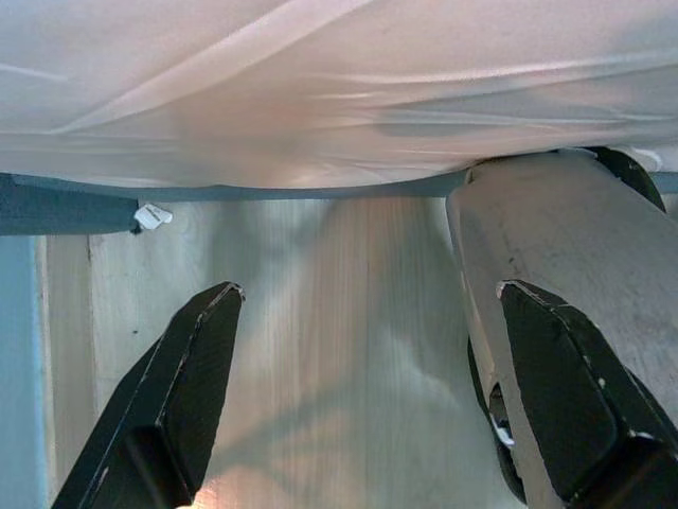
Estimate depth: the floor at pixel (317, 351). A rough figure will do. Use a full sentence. Looking through the camera, the floor at pixel (317, 351) is about 527 mm away.
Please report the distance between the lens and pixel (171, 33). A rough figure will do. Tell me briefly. The range from the camera to pixel (171, 33) is 112 mm.
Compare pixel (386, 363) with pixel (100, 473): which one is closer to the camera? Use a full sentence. Of pixel (386, 363) and pixel (100, 473), nearest the camera position is pixel (100, 473).
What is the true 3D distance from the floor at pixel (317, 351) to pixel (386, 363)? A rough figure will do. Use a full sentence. A straight line from the floor at pixel (317, 351) to pixel (386, 363) would be 84 mm long.
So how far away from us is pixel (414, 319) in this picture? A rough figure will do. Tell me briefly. Pixel (414, 319) lies at roughly 504 mm from the camera.
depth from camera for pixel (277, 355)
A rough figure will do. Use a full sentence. Seen from the camera, pixel (277, 355) lies at a depth of 535 mm.
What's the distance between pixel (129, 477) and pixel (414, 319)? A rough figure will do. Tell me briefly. The Euclidean distance from pixel (129, 477) to pixel (414, 319) measures 456 mm.
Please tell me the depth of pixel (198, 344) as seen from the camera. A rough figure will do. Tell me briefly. Pixel (198, 344) has a depth from the camera of 81 mm.
